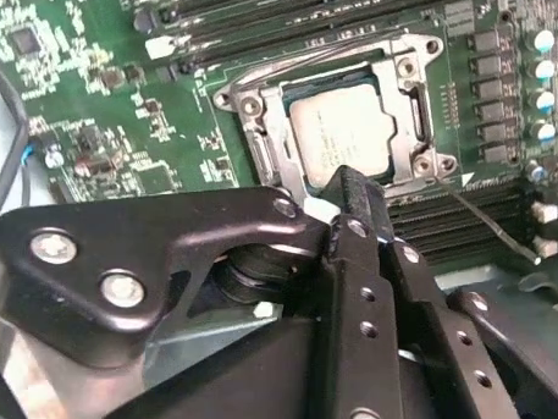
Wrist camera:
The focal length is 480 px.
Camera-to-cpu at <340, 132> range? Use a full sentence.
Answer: The estimated depth of the cpu at <340, 132> from the camera is 22.0 centimetres.
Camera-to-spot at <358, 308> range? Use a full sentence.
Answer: The estimated depth of the spot at <358, 308> from the camera is 8.5 centimetres.
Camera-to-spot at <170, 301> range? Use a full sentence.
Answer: The estimated depth of the spot at <170, 301> from the camera is 9.5 centimetres.
